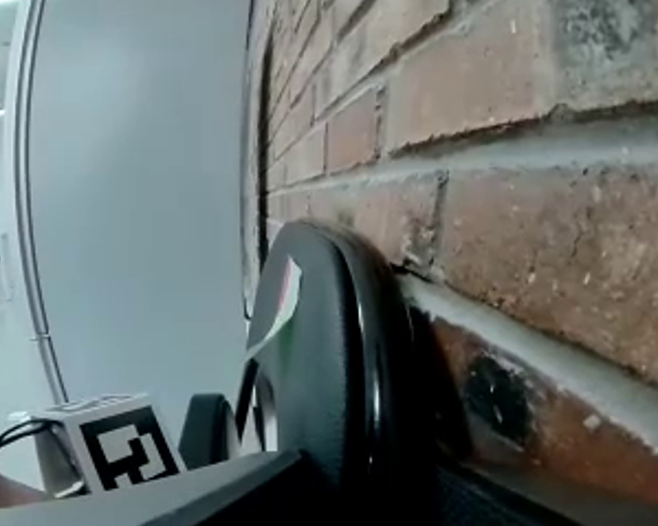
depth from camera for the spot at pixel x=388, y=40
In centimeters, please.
16.9 centimeters.

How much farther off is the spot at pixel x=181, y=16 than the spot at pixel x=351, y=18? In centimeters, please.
41.0 centimeters.

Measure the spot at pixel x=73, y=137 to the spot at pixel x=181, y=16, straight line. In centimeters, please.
35.0 centimeters.

